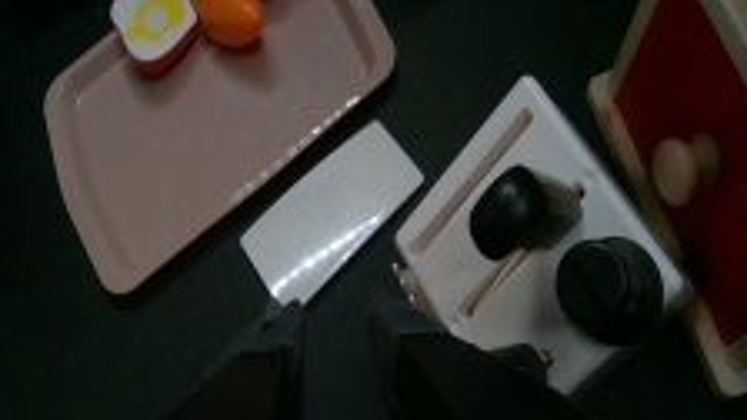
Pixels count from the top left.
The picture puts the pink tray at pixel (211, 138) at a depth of 359 mm.
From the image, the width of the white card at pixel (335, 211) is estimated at 55 mm.
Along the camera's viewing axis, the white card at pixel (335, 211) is 328 mm out.
